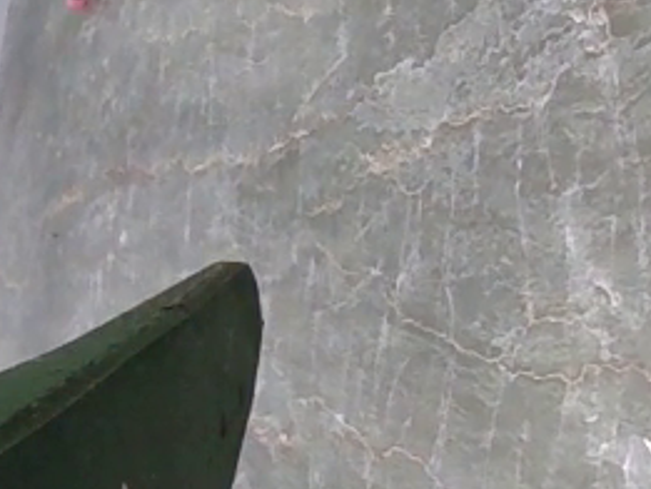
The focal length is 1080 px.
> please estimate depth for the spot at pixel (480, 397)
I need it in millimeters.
Roughly 234 millimeters from the viewpoint.
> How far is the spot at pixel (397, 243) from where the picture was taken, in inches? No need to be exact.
11 inches.
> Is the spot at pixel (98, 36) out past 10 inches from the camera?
yep
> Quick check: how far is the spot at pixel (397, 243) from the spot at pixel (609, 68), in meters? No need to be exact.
Estimated: 0.09 meters.
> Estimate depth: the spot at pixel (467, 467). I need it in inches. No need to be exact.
9 inches or so.
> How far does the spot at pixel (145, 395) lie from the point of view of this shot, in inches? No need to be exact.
It's roughly 5 inches from the lens.
